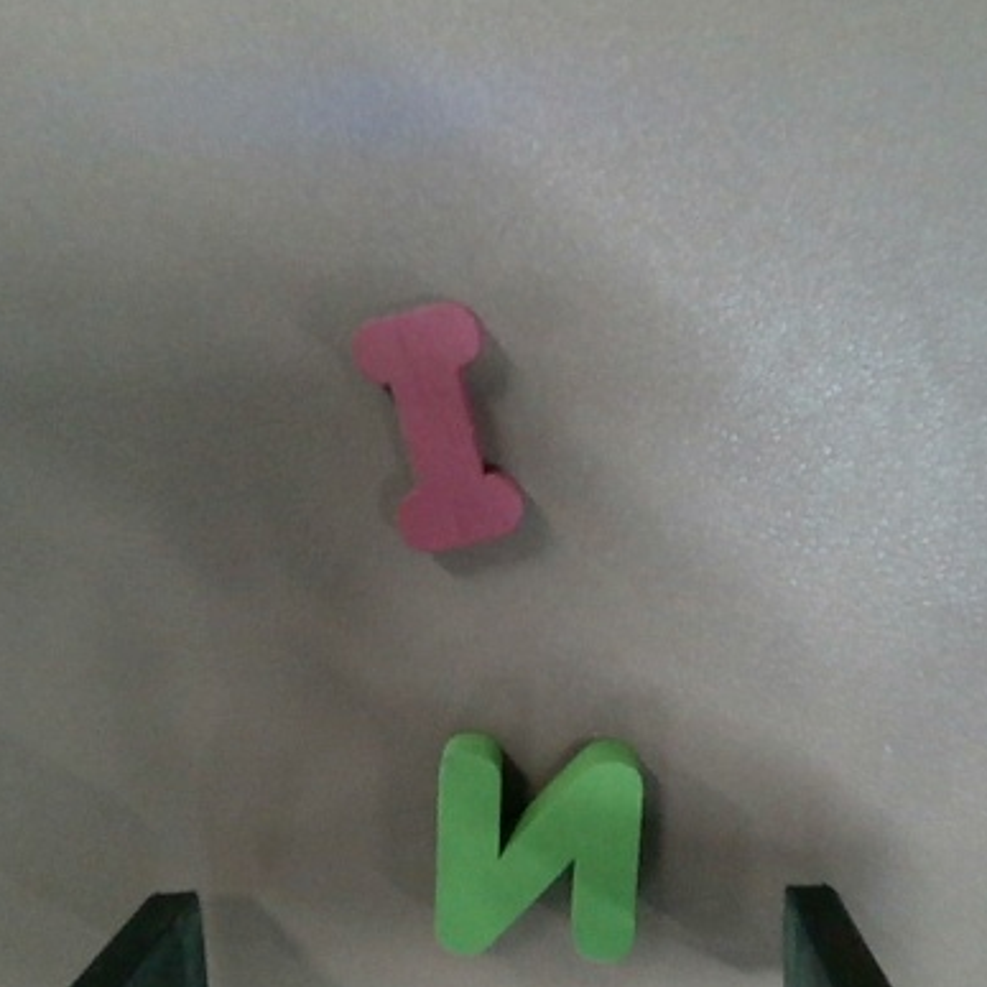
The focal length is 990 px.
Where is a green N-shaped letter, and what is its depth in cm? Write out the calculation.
Location: (582, 825)
Endpoints: (439, 843), (638, 852)
Size in pixels = sqrt((638 - 439)^2 + (852 - 843)^2) = 199 px
Real size: about 2.9 cm
Depth = focal length * real size / size in pixels = 990 * 2.9 / 199 = 14.4 cm
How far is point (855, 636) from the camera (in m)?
0.143
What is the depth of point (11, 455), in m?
0.139
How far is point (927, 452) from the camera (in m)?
0.139
